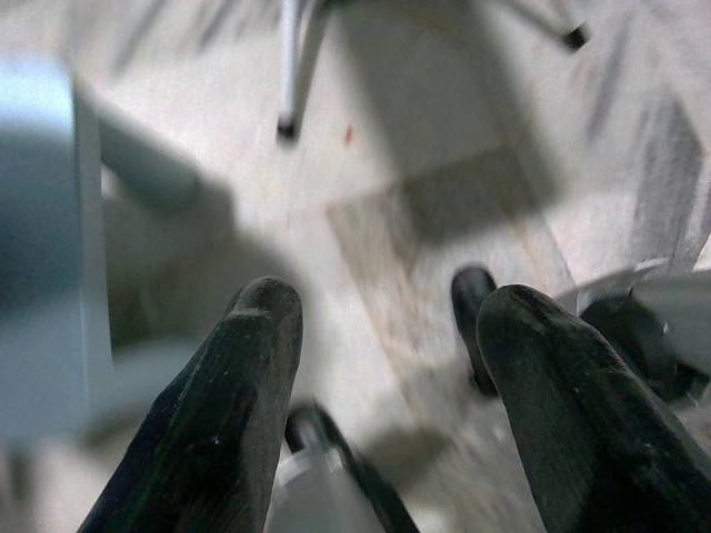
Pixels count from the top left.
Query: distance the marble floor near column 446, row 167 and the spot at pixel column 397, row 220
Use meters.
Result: 0.110 m.
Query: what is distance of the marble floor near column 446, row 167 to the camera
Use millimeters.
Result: 675 mm.
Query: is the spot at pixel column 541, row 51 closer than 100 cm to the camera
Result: Yes.
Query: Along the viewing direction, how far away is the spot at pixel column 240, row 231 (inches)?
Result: 25.9 in.
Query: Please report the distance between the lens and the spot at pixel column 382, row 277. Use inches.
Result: 25.9 in.
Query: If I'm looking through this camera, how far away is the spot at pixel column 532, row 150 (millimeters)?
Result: 684 mm.
